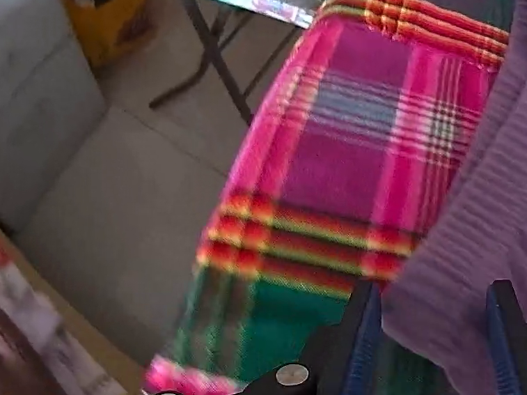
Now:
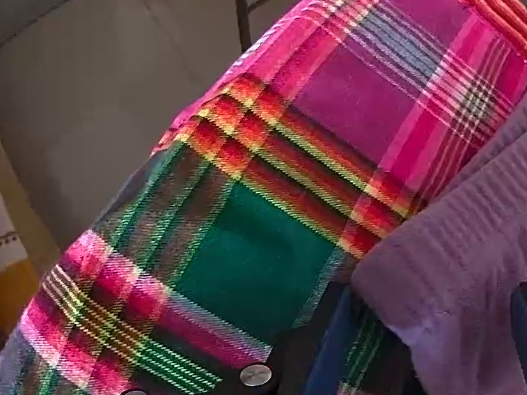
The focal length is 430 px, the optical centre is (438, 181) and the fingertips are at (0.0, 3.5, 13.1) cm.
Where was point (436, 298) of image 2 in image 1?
[450, 321]
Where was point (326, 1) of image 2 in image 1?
[279, 95]
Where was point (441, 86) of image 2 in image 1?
[405, 127]
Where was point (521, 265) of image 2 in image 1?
[526, 265]
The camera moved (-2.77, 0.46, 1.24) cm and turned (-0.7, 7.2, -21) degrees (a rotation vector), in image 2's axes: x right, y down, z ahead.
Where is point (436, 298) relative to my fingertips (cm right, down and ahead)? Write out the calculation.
Match in image 1: (450, 321)
Lens distortion: small
Corrected for the turn = (450, 321) rotated by (0.7, -7.2, 21) degrees = (347, 302)
Shift in x = 347 − 436 = -89 px
Pixels from centre = 347 − 438 = -91 px
Depth = (focal length × move right − pixels from centre × move ahead) / shift = (430 × (-2.77) − (-91) × 1.24) / (-89) = (-1191.1 − (-112.84)) / (-89) = -1078.26 / (-89) = 12.1 cm
Right of the camera = (x − centre x) × depth / focal length = (436 − 438) × 12.1 / 430 = -0.1 cm
Down from the camera = (y − centre y) × depth / focal length = (298 − 181) × 12.1 / 430 = 3.3 cm
From the fingertips = (right, down, depth) − fingertips = (-0.1, 3.3, 12.1) − (0.0, 3.5, 13.1) = (-0.1, -0.2, -1.0) cm
If I closed now, would that point be between the fingertips? yes
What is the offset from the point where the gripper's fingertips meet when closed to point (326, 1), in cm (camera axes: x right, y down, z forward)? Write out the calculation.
Match in image 1: (279, 95)
Lens distortion: large, but it mostly cancels out here
Corrected for the turn = (279, 95) rotated by (0.7, -7.2, 21) degrees = (261, 21)
Shift in x = 261 − 326 = -65 px
Pixels from centre = 261 − 438 = -177 px
Depth = (focal length × move right − pixels from centre × move ahead) / shift = (430 × (-2.77) − (-177) × 1.24) / (-65) = (-1191.1 − (-219.48)) / (-65) = -971.62 / (-65) = 14.9 cm
Right of the camera ≈ -4.2 cm
Down from the camera ≈ -6.8 cm
From the fingertips = (right, down, depth) − fingertips = (-4.2, -6.8, 14.9) − (0.0, 3.5, 13.1) = (-4.2, -10.3, 1.8) cm
If I closed now, would that point be between the fingertips? no
